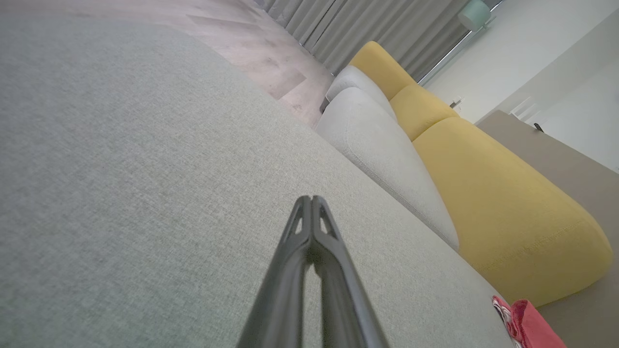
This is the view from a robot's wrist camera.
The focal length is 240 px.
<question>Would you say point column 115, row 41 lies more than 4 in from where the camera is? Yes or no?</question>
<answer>yes</answer>
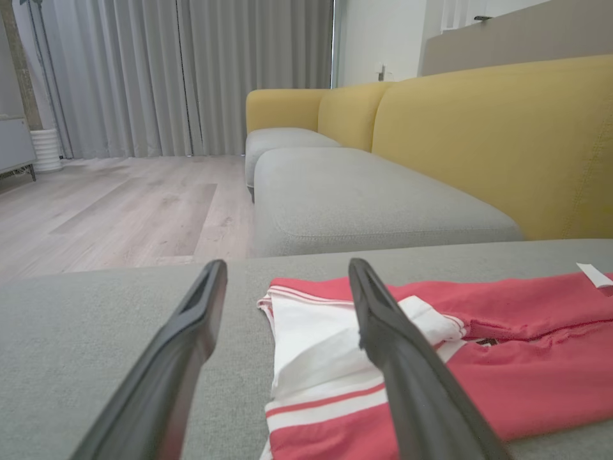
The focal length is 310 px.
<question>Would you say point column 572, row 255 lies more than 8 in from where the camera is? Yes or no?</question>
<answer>yes</answer>
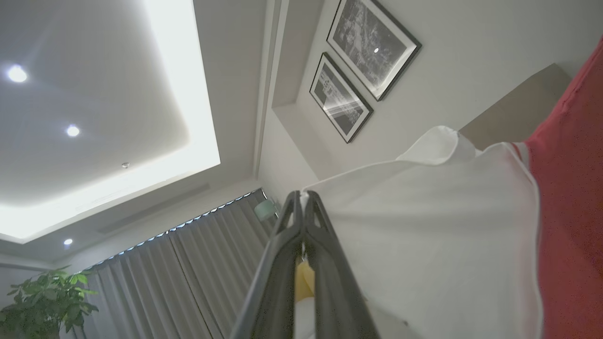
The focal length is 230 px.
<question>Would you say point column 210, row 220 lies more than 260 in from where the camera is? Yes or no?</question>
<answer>no</answer>
